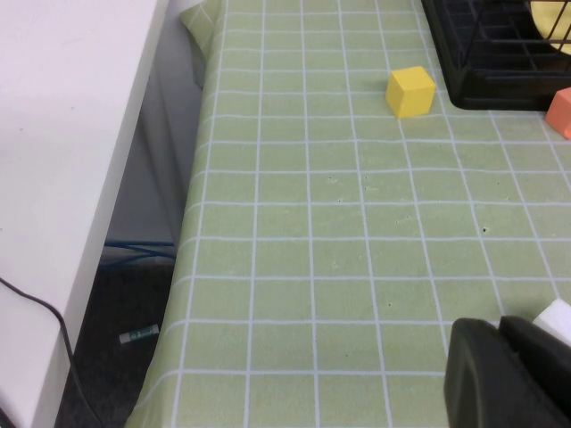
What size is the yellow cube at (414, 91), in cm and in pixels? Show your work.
Physical span ≈ 5.5 cm
Edge pixels: (385, 97), (434, 87)
Span in the image = √((434 - 385)² + (97 - 87)²) = 50 px
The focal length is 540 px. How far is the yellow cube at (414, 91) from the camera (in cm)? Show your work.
Depth = focal length × physical span / span in the image = 540 × 5.5 / 50 = 59.4 cm
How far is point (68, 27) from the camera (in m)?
0.642
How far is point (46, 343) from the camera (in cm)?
37.1
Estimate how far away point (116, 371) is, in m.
1.368
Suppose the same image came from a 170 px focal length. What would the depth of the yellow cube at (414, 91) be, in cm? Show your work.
Depth = focal length × physical span / span in the image = 170 × 5.5 / 50 = 18.7 cm
